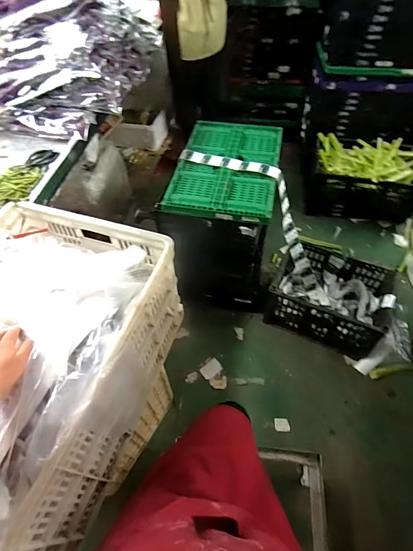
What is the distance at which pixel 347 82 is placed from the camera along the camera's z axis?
6.116 ft

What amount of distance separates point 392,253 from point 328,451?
3.973 ft

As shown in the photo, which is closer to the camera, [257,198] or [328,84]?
[257,198]

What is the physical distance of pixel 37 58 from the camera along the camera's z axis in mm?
1094

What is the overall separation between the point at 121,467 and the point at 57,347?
0.779 metres

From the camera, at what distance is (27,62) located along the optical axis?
1103 millimetres

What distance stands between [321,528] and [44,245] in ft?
3.888

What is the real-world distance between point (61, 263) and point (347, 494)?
4.282 feet

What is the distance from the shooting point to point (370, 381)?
141.6cm

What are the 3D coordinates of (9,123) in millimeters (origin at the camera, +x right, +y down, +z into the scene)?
(-687, -530, 1115)

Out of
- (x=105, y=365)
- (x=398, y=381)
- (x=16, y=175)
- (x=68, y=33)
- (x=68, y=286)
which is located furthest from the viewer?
(x=398, y=381)

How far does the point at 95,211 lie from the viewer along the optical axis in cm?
151.8

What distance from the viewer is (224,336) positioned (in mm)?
1558

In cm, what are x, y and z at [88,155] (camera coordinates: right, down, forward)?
(-57.0, -58.1, 154.3)

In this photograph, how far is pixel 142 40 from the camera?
1.404 m

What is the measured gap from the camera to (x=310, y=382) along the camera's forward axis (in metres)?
1.396

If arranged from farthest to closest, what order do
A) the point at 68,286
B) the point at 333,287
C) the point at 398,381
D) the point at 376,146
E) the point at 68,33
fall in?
the point at 376,146 > the point at 333,287 > the point at 398,381 > the point at 68,33 > the point at 68,286

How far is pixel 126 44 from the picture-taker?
1.276 metres

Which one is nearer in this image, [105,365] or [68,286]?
[105,365]

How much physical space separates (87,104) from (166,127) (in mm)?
1029

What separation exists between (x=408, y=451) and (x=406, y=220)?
52.52 inches

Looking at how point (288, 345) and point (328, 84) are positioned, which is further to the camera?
point (328, 84)

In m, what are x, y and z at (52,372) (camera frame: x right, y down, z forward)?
(-0.241, 0.153, 0.502)
